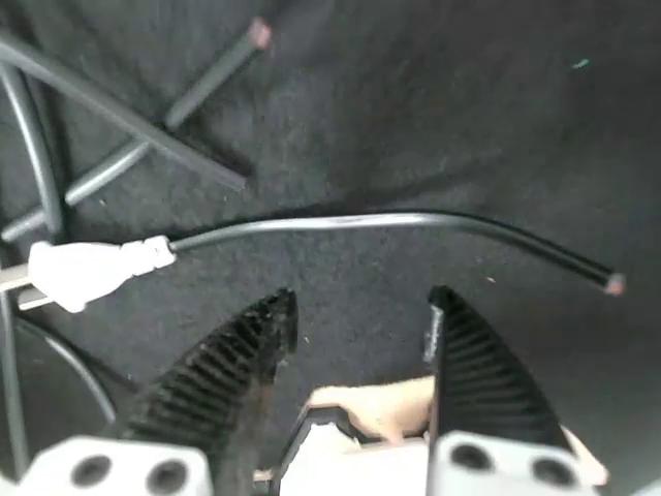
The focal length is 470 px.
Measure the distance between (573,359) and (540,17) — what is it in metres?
0.115

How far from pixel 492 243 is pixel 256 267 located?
73 mm

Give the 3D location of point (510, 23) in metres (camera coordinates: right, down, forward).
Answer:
(0.043, -0.050, 0.109)

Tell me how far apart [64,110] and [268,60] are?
0.056 metres

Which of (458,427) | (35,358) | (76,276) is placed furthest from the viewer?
(35,358)

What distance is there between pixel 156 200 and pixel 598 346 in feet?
0.500

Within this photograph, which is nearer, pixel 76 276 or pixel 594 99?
pixel 594 99

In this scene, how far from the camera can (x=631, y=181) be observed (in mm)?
129

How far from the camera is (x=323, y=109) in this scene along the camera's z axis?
0.121 meters

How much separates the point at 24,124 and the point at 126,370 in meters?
0.096

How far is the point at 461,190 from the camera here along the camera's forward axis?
13.2 centimetres

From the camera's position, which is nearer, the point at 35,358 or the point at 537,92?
the point at 537,92

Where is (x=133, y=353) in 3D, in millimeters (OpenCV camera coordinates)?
(-70, 41, 173)

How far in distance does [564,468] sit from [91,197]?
0.436 ft

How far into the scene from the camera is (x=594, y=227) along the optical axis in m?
0.137

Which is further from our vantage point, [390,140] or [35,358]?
[35,358]

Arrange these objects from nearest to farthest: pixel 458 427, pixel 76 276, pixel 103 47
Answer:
1. pixel 458 427
2. pixel 103 47
3. pixel 76 276

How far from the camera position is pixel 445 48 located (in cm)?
11.2

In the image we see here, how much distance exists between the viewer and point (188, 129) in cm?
12.6

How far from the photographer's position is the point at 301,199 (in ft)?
0.446

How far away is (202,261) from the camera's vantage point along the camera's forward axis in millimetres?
149

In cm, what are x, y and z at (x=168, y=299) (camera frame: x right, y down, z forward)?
(-5.3, 1.9, 15.8)

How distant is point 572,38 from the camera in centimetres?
11.0
